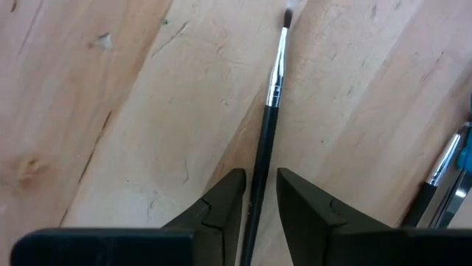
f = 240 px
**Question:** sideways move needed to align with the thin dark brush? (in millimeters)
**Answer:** Right by 8 mm

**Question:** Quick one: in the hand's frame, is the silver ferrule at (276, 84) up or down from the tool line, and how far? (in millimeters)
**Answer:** Up by 42 mm

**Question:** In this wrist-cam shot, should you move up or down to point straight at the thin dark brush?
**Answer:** Up

